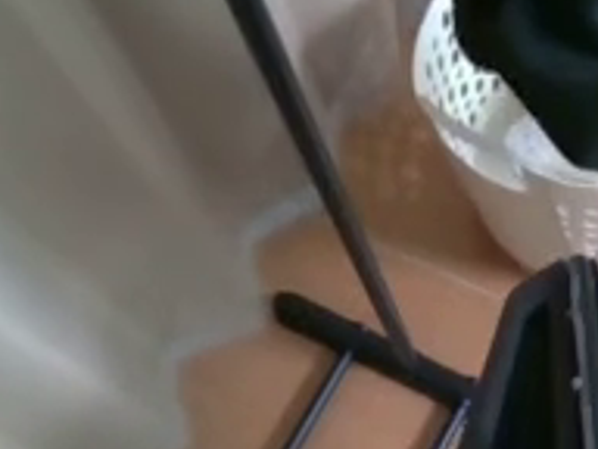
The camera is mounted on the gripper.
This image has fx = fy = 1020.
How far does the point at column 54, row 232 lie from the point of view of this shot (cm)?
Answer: It's 107.4 centimetres away.
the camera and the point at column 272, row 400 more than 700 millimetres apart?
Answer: yes
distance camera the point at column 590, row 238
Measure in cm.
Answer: It's roughly 110.1 centimetres from the lens.
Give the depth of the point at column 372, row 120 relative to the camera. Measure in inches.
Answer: That's 58.6 inches.
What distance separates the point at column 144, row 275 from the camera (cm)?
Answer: It's roughly 119.8 centimetres from the lens.
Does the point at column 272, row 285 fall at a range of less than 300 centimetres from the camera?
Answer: yes
